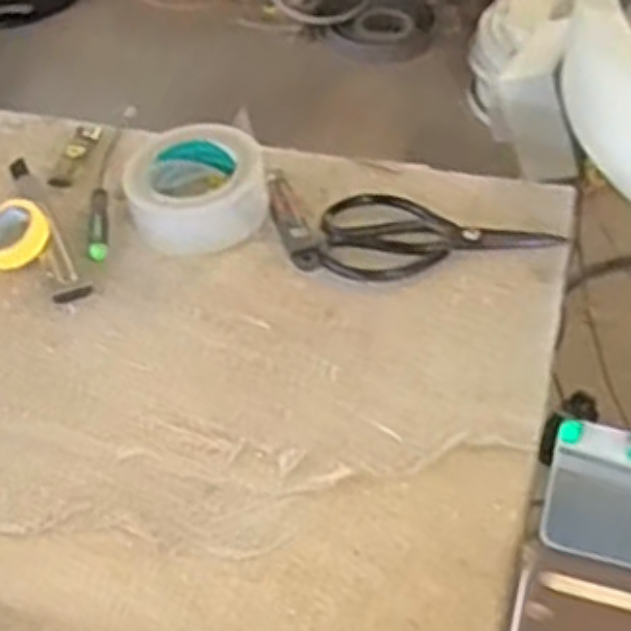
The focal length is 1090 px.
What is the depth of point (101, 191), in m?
0.923
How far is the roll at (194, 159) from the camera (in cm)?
88.5
